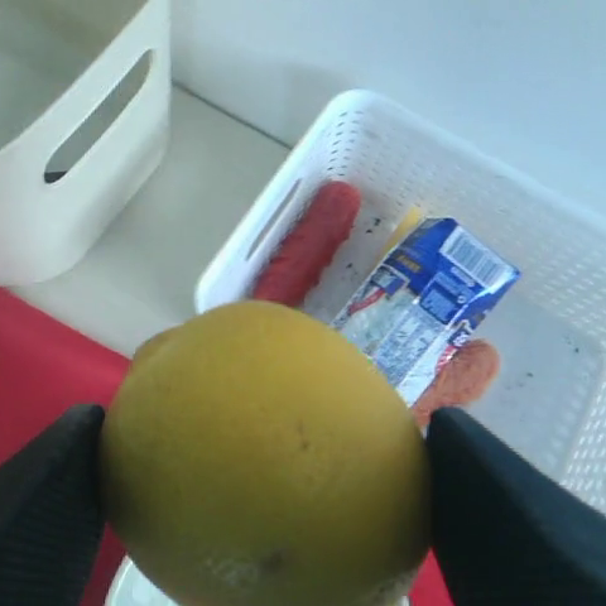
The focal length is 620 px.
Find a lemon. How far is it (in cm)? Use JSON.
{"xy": [267, 429], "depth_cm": 8.9}
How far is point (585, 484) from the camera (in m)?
0.310
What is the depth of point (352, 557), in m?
0.070
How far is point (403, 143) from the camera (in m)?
0.322
